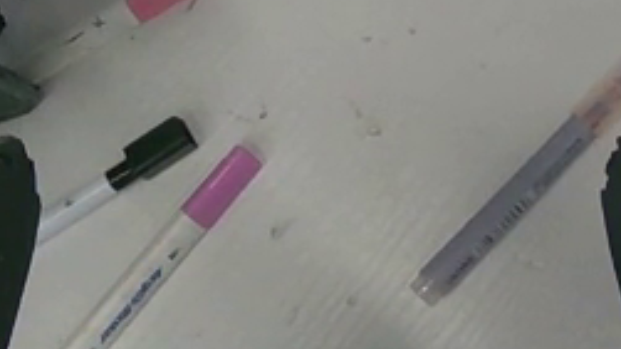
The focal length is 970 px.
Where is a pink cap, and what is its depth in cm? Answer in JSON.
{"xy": [223, 186], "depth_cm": 34.4}
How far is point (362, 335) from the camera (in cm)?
32.6
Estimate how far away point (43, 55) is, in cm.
38.2
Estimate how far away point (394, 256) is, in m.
0.332
